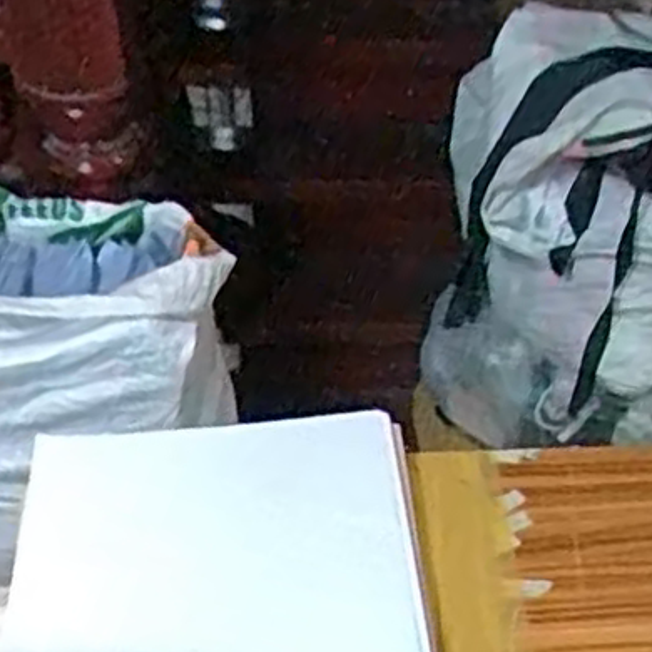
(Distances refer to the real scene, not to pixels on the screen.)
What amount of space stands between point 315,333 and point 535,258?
0.659m

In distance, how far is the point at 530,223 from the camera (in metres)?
1.368

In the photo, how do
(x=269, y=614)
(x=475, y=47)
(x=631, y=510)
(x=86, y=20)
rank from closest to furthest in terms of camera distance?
1. (x=269, y=614)
2. (x=631, y=510)
3. (x=86, y=20)
4. (x=475, y=47)

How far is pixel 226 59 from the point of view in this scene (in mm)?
2278

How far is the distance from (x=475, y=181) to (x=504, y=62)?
166 mm

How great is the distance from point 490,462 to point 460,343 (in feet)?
2.718

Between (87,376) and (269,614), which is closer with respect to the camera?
(269,614)

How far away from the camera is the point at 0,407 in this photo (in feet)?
4.195

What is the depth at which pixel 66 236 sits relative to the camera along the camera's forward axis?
1454 millimetres

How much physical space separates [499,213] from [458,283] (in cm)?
16.5

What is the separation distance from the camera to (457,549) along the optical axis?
0.610 m

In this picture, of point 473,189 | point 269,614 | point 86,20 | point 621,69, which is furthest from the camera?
point 473,189

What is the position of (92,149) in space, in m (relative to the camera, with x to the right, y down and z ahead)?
(-0.290, -0.219, 1.443)

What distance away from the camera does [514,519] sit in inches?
24.85

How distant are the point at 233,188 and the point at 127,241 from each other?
787mm

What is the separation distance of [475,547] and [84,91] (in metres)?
0.900

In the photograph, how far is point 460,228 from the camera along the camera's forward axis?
166.6 cm

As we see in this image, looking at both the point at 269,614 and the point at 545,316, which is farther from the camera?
the point at 545,316

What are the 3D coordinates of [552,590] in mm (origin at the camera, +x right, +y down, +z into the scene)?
(122, 143, 588)

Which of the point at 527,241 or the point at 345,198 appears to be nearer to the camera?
the point at 527,241

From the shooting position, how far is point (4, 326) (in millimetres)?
1221

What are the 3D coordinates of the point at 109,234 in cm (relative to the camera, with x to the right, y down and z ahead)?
(-27.1, -11.3, 144.2)

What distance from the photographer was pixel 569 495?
0.644 metres
